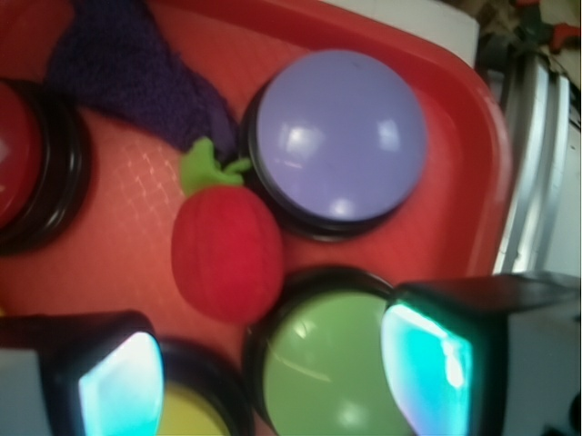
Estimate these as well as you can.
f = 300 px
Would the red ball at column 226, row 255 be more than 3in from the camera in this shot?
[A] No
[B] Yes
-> B
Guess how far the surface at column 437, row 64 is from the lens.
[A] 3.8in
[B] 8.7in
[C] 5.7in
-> C
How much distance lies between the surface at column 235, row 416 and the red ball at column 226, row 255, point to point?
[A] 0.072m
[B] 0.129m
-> A
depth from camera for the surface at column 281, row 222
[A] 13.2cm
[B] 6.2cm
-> A
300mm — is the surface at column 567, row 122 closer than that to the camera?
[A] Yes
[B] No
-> A
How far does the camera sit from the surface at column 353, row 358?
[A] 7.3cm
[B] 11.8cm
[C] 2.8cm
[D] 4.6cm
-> B
